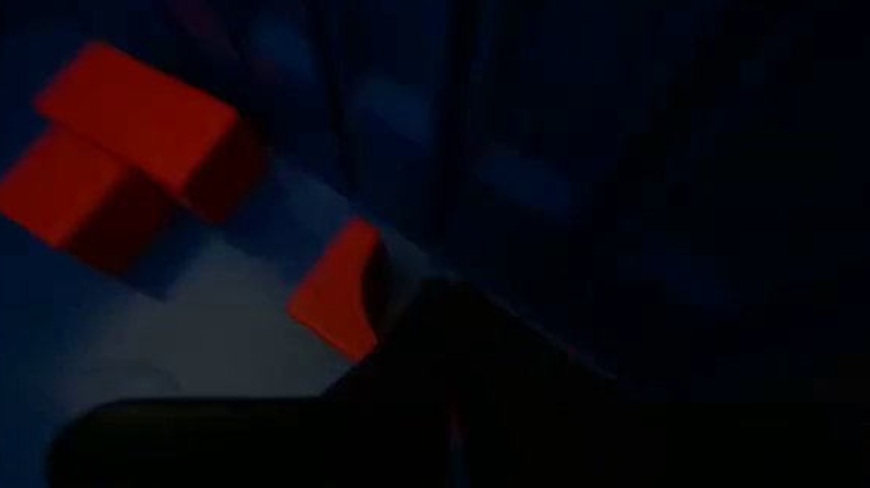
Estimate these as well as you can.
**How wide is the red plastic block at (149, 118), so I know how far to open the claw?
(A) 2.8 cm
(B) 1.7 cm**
(A)

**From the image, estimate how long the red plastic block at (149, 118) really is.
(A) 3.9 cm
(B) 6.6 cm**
(B)

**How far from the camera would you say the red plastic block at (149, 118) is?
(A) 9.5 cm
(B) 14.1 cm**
(B)

